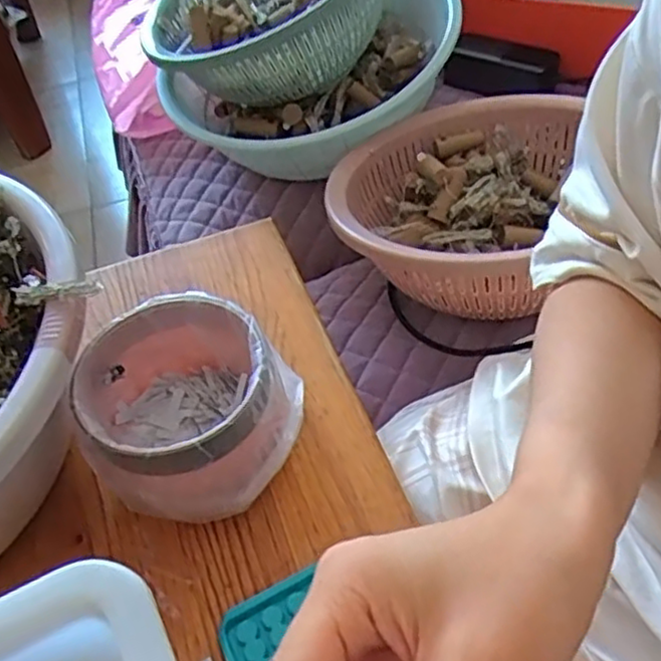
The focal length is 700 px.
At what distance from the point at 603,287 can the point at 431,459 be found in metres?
0.183

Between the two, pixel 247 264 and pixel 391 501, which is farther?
pixel 247 264

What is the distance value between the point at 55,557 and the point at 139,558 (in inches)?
2.23

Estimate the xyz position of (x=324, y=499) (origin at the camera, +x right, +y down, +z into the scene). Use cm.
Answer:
(-0.4, 10.8, 44.4)

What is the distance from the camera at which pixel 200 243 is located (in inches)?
24.06

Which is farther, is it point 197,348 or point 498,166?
point 498,166

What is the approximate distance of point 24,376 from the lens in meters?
0.358

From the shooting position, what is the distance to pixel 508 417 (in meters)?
0.444

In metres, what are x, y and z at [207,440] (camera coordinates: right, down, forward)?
(-0.068, 0.060, 0.384)

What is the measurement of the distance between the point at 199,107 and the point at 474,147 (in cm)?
36.5

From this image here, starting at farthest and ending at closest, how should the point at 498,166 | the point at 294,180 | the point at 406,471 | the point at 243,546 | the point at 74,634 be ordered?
the point at 294,180, the point at 498,166, the point at 406,471, the point at 243,546, the point at 74,634

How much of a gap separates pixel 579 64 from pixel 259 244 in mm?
502

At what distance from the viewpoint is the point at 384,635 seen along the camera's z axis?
18.5 cm

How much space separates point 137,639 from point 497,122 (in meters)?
0.603

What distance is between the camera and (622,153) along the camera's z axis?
31.0 cm

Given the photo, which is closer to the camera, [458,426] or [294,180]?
[458,426]

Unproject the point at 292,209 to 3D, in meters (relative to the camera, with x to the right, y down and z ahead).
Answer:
(-0.042, -0.135, 0.779)

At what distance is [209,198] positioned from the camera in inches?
31.68

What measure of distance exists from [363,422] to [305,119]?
0.415 meters

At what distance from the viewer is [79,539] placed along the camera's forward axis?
44.3 cm

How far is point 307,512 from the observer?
440mm

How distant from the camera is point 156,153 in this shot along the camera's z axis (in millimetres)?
882

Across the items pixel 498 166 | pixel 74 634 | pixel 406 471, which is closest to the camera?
pixel 74 634
